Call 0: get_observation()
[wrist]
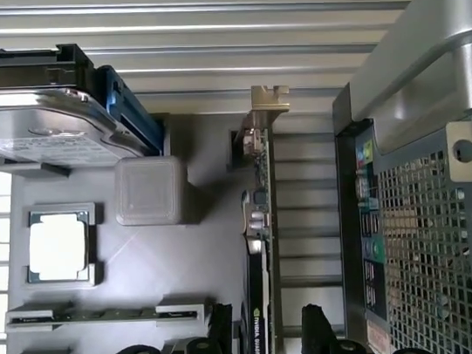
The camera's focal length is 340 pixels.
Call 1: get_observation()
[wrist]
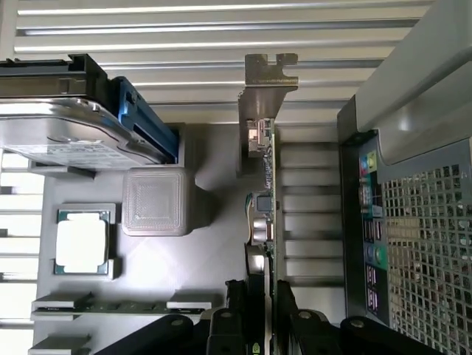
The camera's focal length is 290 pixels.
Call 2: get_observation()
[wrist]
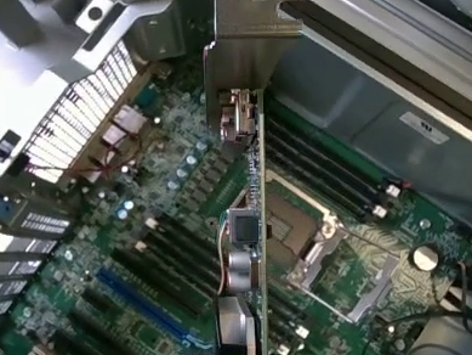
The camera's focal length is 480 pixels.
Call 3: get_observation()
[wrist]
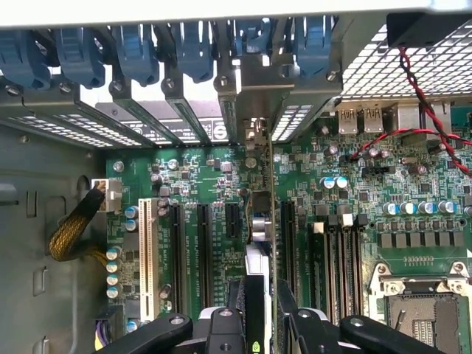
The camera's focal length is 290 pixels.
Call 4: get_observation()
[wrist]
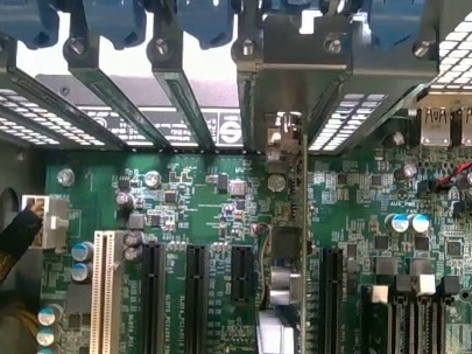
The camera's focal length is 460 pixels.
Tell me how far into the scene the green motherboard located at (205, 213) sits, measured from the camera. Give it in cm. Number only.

21.6

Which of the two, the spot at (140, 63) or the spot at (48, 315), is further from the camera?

spot at (48, 315)

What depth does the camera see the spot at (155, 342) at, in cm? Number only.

20.8

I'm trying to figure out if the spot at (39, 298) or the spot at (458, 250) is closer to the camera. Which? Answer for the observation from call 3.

spot at (39, 298)

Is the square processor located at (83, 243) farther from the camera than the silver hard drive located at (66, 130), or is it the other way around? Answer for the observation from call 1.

square processor

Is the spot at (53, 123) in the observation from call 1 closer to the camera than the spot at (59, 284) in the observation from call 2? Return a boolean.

true

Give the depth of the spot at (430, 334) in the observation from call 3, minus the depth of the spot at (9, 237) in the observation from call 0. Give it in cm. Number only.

-7.8

